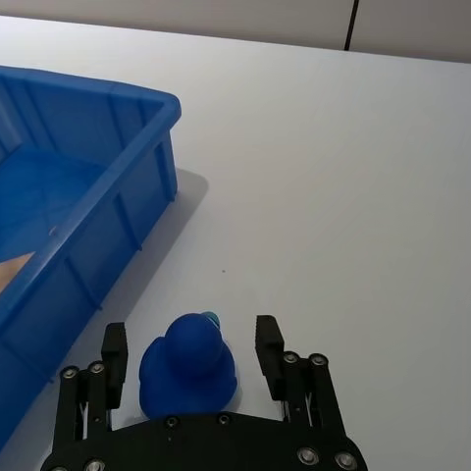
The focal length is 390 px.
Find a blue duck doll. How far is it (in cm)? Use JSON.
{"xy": [186, 364], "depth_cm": 16.3}
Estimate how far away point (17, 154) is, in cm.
33.2
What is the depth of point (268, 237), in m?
0.249
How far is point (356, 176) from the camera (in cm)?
27.3
